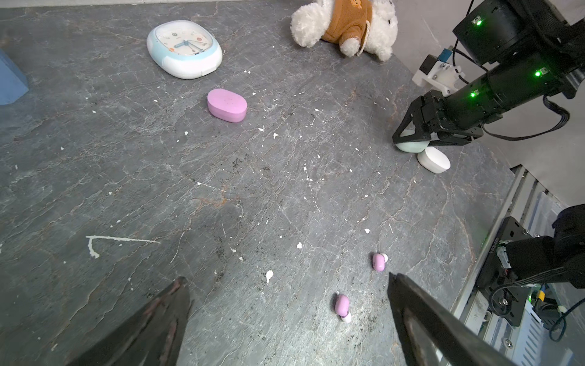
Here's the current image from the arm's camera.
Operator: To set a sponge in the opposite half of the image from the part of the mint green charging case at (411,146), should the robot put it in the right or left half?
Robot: left
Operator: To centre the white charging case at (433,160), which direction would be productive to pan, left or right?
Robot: right
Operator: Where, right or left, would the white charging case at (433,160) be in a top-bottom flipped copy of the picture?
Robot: right
